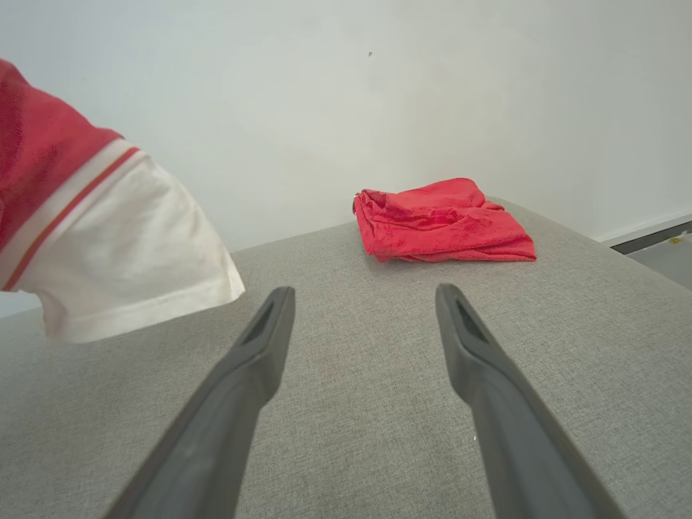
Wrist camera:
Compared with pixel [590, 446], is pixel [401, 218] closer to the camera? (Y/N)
N.
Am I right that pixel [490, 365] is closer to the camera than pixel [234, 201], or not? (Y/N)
Y.
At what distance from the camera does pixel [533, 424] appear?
Approximately 6.4 cm.
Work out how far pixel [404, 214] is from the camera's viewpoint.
Approximately 33.6 cm.
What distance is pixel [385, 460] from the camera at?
Approximately 18.4 cm.
